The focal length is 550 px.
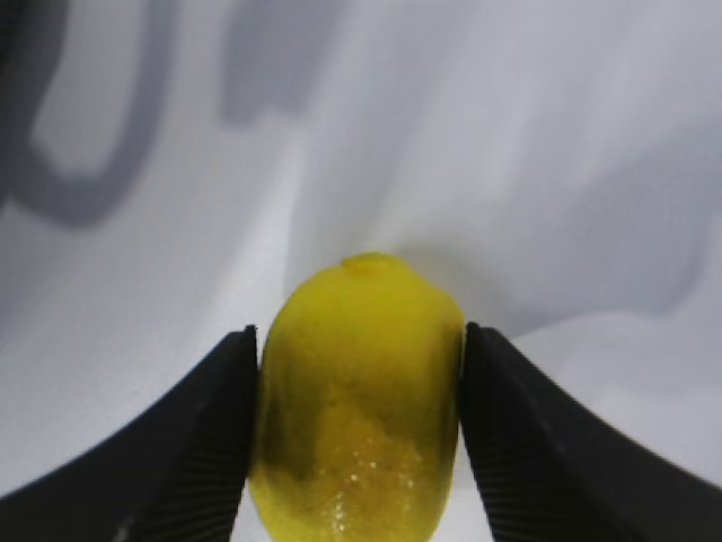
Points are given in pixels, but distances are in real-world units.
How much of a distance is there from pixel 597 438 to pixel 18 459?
0.175 metres

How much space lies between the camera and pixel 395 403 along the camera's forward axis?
0.102 m

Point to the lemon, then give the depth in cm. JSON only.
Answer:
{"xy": [359, 419], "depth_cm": 10.1}

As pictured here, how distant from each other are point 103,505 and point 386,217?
0.096m

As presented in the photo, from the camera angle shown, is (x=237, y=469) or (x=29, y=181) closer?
(x=237, y=469)

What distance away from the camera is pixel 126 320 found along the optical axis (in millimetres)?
159

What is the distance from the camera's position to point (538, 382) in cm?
9.3

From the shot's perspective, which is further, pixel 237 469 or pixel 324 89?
pixel 324 89

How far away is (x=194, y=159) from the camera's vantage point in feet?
0.490

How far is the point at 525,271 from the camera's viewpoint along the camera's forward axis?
0.447ft

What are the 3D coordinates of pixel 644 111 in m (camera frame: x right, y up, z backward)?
(0.065, 0.032, -0.128)

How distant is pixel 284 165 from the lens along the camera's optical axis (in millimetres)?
145

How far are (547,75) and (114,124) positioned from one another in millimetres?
113

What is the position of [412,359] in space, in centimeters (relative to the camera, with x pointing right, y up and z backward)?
(0.9, -2.1, -10.5)

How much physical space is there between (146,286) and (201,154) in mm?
41

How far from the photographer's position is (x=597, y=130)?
0.131m

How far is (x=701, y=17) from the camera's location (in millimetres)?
123

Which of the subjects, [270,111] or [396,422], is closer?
[396,422]
